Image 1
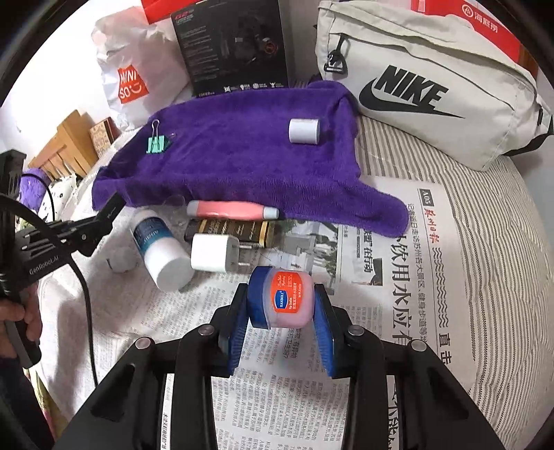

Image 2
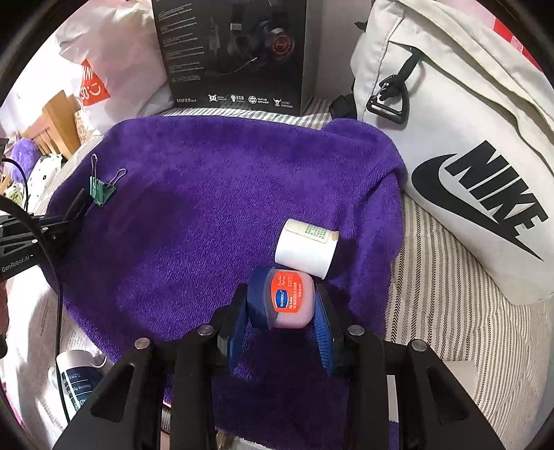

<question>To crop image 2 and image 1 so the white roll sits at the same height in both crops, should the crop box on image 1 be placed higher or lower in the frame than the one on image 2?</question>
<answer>higher</answer>
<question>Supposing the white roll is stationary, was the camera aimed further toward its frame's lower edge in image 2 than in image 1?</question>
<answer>no</answer>
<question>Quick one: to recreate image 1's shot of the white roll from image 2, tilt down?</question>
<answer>yes</answer>
